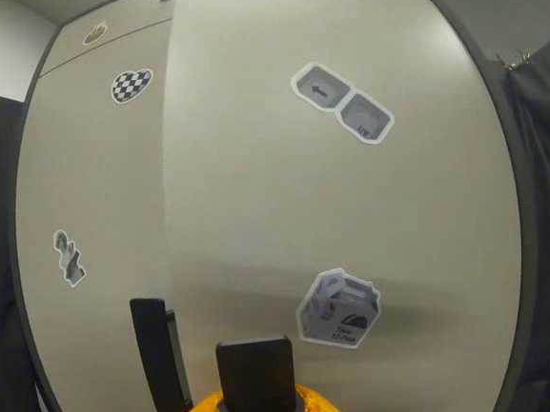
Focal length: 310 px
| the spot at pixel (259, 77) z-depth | 224 mm |
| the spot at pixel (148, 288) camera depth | 224 mm |
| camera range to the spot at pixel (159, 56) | 260 mm |
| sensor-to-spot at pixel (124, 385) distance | 221 mm |
